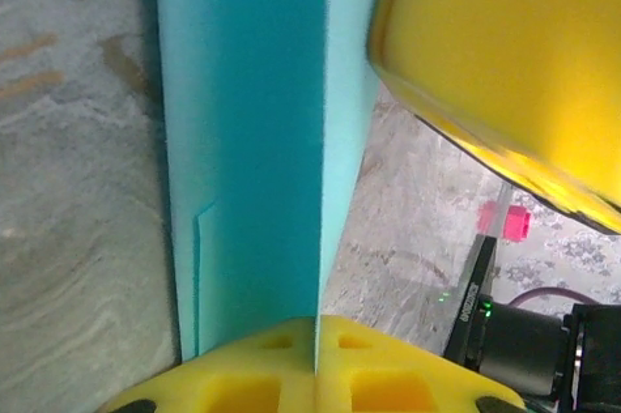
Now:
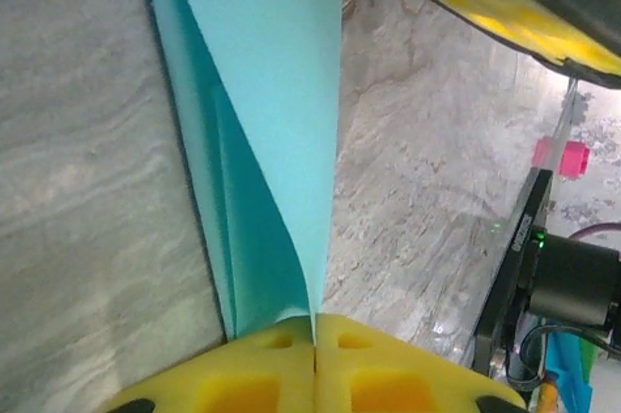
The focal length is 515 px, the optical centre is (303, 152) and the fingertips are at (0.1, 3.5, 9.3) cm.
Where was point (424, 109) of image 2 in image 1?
[374, 206]
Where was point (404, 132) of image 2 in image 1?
[355, 233]
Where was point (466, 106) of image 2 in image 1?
[414, 194]
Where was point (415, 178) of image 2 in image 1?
[366, 272]
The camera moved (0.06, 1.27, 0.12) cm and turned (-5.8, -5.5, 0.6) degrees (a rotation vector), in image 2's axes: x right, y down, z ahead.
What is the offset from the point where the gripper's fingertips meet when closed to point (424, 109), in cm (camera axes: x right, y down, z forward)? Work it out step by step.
Match in image 1: (374, 206)
Lens distortion: small
Corrected for the turn = (374, 206) rotated by (5.8, 5.5, -0.6) degrees = (425, 153)
Disparity in y = 153 - 109 = 44 px
Pixels from centre = 153 - 152 = 1 px
Depth = (focal length * move down - pixels from centre * move ahead) / disparity = (515 * 1.27 - 1 * 0.12) / 44 = (654.05 - 0.12) / 44 = 653.93 / 44 = 14.9 cm
Right of the camera = (x - centre x) * depth / focal length = (424 - 303) * 14.9 / 515 = 3.5 cm
Down from the camera = (y - centre y) * depth / focal length = (109 - 152) * 14.9 / 515 = -1.2 cm
Offset = (right, down, depth) - fingertips = (3.5, -1.2, 14.9) - (0.1, 3.5, 9.3) = (3.4, -4.7, 5.6) cm
Would the fingertips close on that exact spot? no
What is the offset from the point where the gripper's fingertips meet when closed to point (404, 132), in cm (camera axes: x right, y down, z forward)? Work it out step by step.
Match in image 1: (355, 233)
Lens distortion: small
Corrected for the turn = (355, 233) rotated by (5.8, 5.5, -0.6) degrees = (405, 180)
Disparity in y = 180 - 132 = 48 px
Pixels from centre = 180 - 152 = 28 px
Depth = (focal length * move down - pixels from centre * move ahead) / disparity = (515 * 1.27 - 28 * 0.12) / 48 = (654.05 - 3.36) / 48 = 650.69 / 48 = 13.6 cm
Right of the camera = (x - centre x) * depth / focal length = (404 - 303) * 13.6 / 515 = 2.7 cm
Down from the camera = (y - centre y) * depth / focal length = (132 - 152) * 13.6 / 515 = -0.5 cm
Offset = (right, down, depth) - fingertips = (2.7, -0.5, 13.6) - (0.1, 3.5, 9.3) = (2.6, -4.0, 4.3) cm
Would the fingertips close on that exact spot? no
